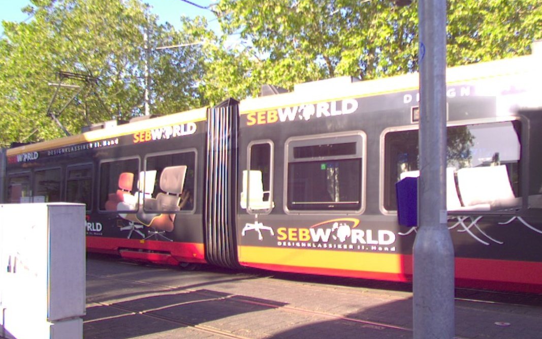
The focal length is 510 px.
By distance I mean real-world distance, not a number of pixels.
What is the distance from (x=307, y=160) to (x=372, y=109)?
1.34 metres

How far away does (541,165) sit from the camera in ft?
20.5

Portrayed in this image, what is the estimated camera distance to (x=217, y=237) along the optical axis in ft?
31.3

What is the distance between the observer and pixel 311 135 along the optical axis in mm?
8511

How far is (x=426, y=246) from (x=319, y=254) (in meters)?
1.82

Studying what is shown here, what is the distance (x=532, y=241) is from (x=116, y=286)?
6.80 m

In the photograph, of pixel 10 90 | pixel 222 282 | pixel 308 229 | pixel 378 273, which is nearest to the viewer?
pixel 378 273

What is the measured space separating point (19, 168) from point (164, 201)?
7.77m

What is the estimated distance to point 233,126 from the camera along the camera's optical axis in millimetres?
9475

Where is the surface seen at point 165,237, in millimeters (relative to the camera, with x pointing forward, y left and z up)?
(10726, 2203, -1386)

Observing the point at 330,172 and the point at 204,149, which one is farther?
the point at 330,172

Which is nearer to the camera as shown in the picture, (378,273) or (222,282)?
(378,273)

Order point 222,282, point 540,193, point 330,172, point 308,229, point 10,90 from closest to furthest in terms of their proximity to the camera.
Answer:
1. point 540,193
2. point 308,229
3. point 222,282
4. point 330,172
5. point 10,90

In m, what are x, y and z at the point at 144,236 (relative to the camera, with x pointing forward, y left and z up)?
(11.15, 2.75, -1.43)

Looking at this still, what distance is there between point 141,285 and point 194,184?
7.00ft

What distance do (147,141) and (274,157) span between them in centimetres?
371

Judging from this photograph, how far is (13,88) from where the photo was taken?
2893cm

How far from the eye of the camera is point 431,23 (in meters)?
1.86

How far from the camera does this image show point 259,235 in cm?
888

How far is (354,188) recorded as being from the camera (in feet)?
32.0

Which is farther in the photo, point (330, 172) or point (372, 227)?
point (330, 172)

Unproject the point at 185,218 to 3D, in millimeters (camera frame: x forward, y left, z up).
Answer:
(10175, 1702, -956)

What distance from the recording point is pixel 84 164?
13.1m
